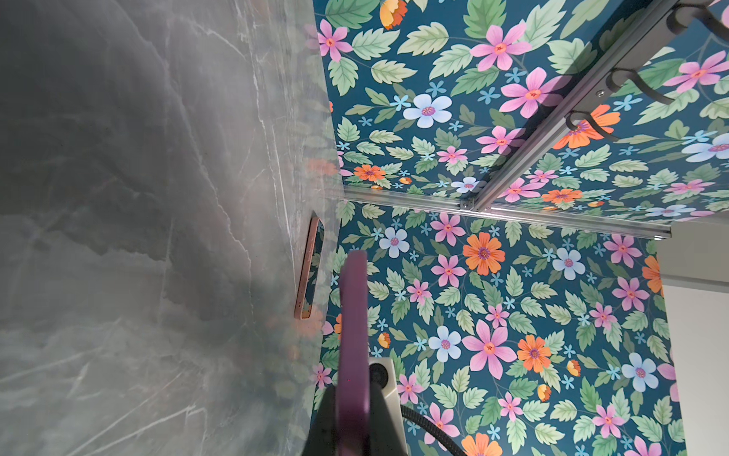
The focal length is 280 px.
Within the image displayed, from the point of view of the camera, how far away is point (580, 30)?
14.58 inches

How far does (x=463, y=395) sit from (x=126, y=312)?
31.53 inches

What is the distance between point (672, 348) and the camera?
0.815m

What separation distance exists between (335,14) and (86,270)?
397mm

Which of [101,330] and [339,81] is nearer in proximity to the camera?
[101,330]

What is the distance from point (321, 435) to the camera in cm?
6.7

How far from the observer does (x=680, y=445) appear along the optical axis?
692mm

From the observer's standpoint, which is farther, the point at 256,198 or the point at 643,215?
the point at 643,215

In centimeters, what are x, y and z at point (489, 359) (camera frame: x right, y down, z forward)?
(33.1, 33.0, 74.6)

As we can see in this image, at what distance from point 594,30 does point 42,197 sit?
1.728 ft

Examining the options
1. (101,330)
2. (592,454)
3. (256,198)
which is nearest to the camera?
(101,330)

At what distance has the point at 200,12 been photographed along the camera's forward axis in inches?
5.77

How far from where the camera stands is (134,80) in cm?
11.1

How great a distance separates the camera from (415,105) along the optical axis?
1.678 feet

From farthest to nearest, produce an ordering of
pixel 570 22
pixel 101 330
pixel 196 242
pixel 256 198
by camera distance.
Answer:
pixel 570 22, pixel 256 198, pixel 196 242, pixel 101 330

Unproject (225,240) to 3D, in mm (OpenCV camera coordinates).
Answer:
(-97, 9, 192)

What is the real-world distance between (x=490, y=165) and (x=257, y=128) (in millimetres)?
576

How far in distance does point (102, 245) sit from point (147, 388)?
2.93 inches

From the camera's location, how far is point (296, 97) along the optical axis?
30.9 centimetres

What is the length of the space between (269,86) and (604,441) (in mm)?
1011

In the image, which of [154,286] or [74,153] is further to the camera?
[154,286]

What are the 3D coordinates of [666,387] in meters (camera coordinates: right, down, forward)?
(0.768, 0.381, 0.728)

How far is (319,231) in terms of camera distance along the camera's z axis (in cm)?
46.6
